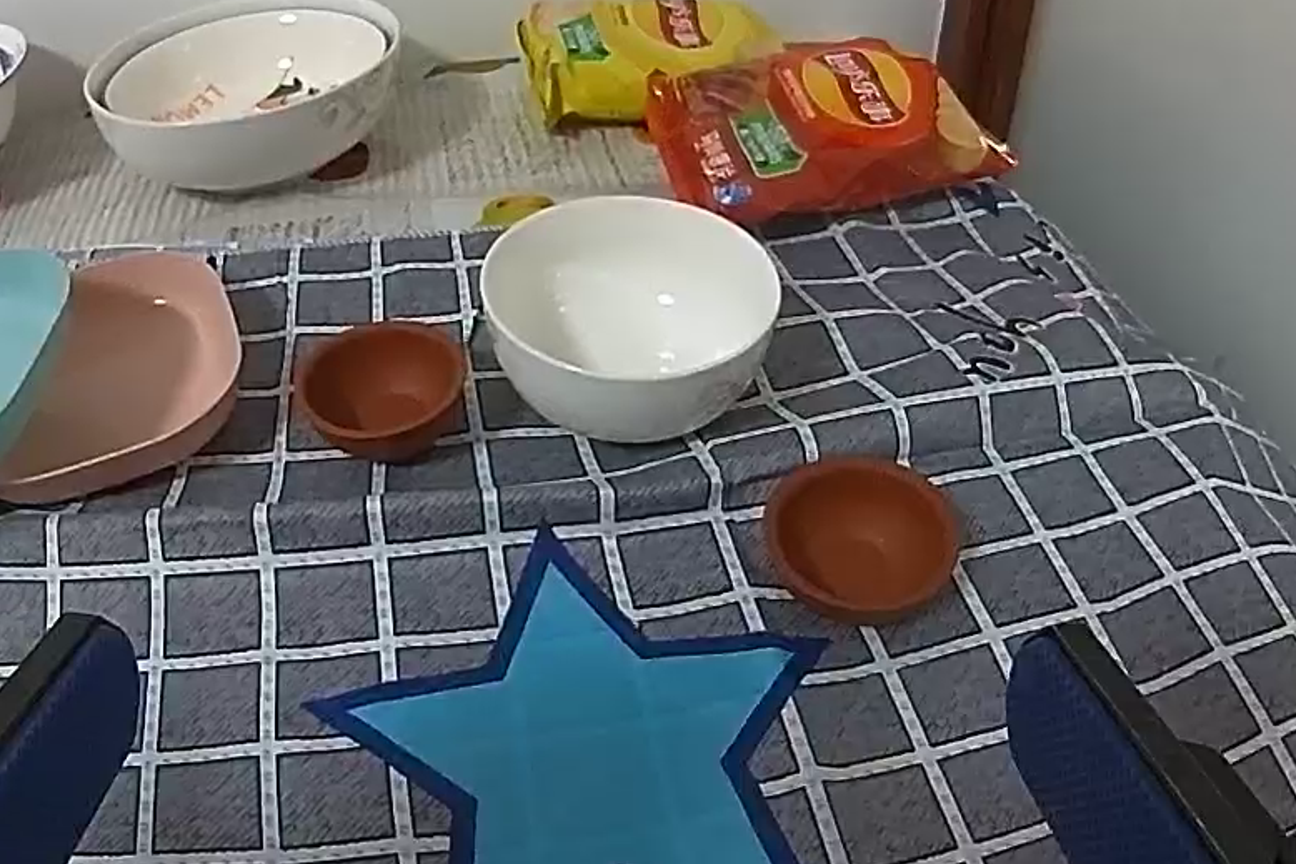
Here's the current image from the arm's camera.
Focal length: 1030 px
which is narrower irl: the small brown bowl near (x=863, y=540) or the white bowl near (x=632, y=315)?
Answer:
small brown bowl
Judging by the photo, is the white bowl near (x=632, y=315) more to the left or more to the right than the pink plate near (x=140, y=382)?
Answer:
right
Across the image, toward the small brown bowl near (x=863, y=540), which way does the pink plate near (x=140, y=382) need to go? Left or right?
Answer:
right
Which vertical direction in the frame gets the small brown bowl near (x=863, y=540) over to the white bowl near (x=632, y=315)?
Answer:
up
